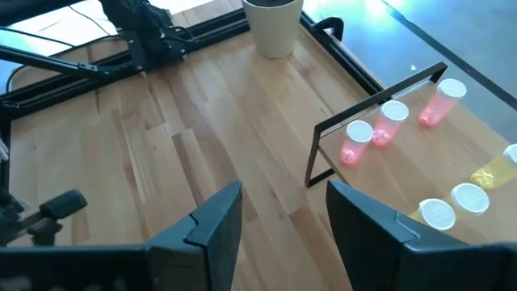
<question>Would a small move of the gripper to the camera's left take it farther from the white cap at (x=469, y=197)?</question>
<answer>yes</answer>
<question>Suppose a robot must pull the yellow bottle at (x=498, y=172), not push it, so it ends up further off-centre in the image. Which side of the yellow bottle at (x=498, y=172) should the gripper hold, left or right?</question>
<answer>right</answer>
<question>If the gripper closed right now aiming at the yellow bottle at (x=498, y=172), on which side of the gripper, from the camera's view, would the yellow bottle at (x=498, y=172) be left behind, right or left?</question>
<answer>right</answer>
